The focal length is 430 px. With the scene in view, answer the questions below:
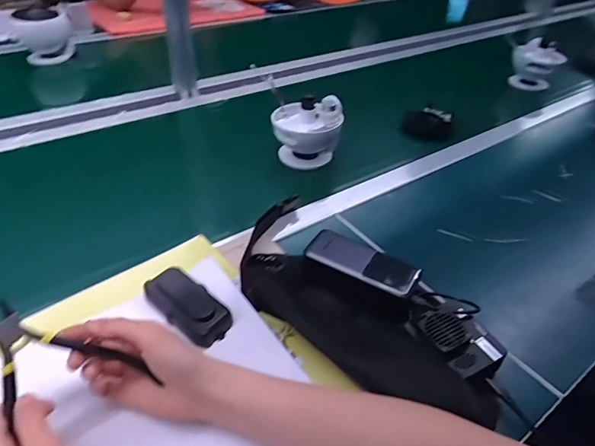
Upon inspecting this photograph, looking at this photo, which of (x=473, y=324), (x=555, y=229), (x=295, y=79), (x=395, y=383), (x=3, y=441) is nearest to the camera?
(x=3, y=441)

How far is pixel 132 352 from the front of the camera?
367 mm

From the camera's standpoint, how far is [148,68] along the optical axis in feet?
4.402

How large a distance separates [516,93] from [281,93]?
805mm

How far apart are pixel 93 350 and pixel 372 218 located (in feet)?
1.503

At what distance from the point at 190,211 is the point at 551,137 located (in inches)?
30.79

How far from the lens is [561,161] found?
2.636 feet

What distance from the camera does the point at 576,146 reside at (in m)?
0.862

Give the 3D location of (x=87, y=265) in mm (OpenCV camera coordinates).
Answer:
(-425, 86, 863)

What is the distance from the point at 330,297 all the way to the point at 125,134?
561mm

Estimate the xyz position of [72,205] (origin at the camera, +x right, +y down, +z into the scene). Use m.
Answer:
(-0.437, -0.033, 0.829)

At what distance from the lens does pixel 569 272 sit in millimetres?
706

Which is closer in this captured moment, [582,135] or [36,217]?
[36,217]

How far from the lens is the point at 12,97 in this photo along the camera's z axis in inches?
42.79

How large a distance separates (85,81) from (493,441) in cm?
125.0

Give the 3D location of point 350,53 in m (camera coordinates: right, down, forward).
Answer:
(0.175, -0.557, 1.399)

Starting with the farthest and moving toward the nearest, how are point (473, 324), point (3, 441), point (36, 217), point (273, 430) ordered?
point (36, 217)
point (473, 324)
point (273, 430)
point (3, 441)

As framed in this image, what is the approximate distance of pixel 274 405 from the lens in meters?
0.352

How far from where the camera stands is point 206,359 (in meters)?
0.368

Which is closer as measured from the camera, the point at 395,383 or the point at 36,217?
the point at 395,383

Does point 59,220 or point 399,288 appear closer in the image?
point 399,288

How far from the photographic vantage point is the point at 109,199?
0.840m

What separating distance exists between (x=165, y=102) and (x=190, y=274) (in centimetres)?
51.2
